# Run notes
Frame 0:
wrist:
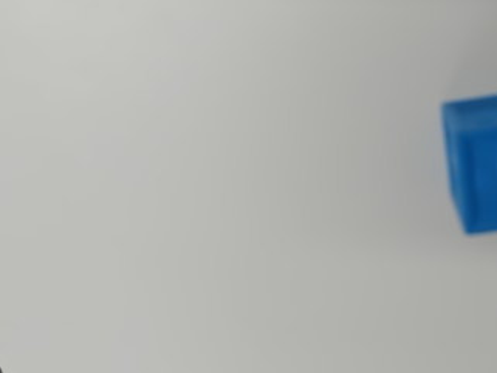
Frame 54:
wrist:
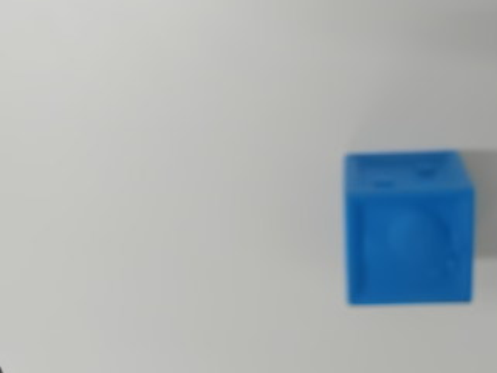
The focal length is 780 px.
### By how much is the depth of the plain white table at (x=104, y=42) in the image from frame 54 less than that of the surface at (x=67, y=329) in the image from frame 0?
10.2 centimetres

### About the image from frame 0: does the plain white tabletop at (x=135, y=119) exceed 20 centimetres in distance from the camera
yep

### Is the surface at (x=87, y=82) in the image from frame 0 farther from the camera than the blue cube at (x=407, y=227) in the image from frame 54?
yep

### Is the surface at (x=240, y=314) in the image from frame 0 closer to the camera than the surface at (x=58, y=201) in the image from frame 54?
nope

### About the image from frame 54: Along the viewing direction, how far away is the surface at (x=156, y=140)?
about 37.7 centimetres

